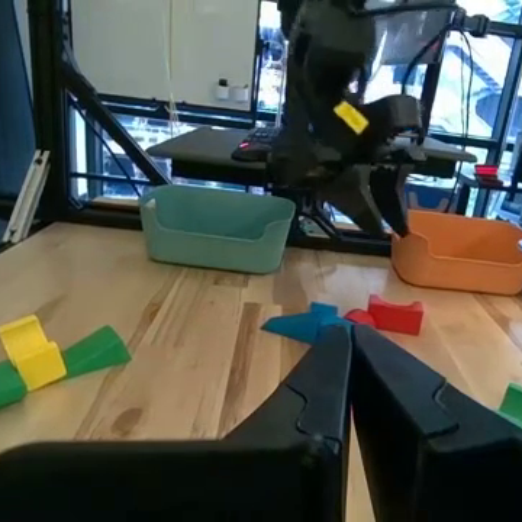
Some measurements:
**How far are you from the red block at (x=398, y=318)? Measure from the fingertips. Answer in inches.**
16.4 inches

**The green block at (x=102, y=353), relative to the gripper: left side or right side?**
Left

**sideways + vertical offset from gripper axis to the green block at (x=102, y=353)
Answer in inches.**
Left by 7.2 inches, down by 6.0 inches

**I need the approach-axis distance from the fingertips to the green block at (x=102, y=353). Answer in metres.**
0.244 metres

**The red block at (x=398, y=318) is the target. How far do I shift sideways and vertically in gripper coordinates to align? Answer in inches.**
Right by 3.4 inches, down by 7.1 inches

